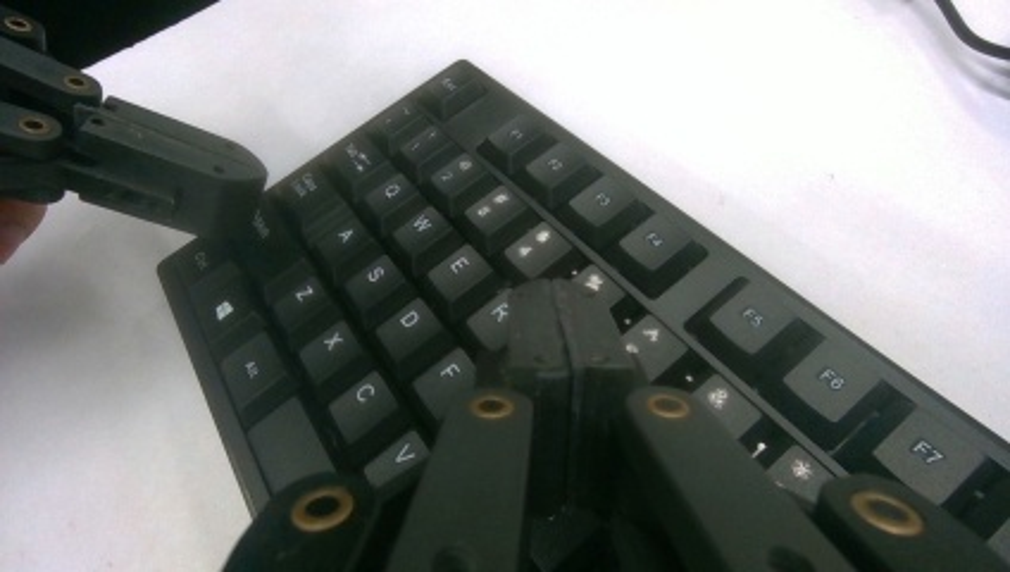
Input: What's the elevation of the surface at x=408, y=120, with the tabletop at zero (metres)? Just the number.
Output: 0.021
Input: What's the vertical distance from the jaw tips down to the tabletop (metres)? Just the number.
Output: 0.031
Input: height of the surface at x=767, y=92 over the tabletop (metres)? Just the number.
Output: 0.000
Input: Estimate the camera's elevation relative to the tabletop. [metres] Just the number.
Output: 0.129
